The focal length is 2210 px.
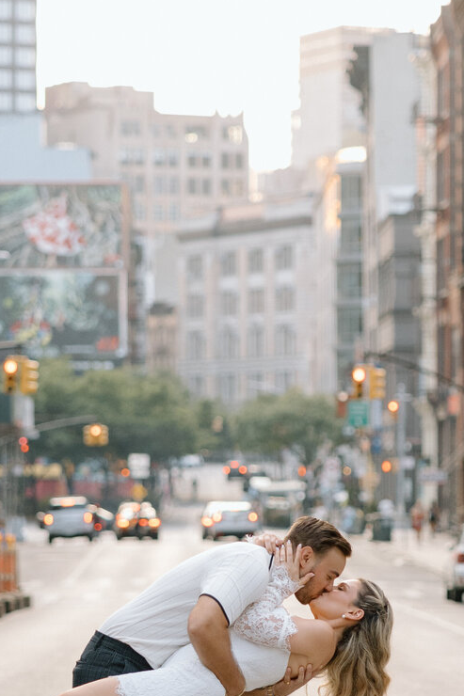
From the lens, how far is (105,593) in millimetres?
47713

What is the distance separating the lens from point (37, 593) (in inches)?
1947

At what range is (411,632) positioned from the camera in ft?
106

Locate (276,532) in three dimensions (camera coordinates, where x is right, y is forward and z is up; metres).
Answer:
(0.16, 8.11, -0.68)

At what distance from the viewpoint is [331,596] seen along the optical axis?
809 centimetres

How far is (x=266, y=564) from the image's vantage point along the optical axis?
7.95 m

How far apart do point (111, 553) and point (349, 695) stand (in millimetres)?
68499

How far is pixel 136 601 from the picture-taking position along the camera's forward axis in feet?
27.5

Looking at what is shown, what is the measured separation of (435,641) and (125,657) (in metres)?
22.3

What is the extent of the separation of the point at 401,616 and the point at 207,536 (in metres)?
42.2

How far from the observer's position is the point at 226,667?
7929mm

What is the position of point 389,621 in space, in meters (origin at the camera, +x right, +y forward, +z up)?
(0.59, 8.22, -1.02)

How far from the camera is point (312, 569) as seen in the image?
800 cm

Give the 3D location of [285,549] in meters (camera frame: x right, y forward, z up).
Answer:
(0.20, 8.12, -0.74)

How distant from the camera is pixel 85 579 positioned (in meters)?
55.6
